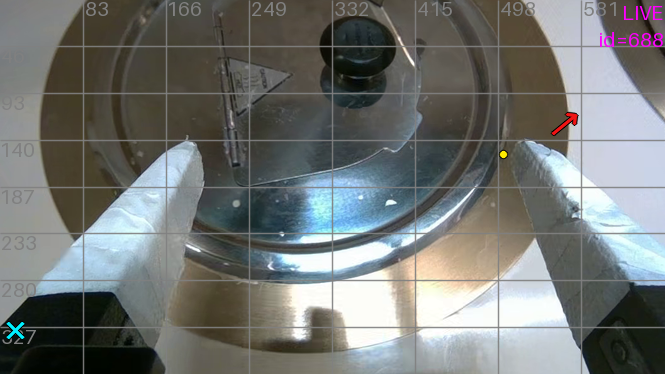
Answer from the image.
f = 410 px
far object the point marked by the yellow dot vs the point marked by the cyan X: the point marked by the yellow dot
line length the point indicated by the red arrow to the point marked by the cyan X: 28cm
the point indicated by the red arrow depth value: 25cm
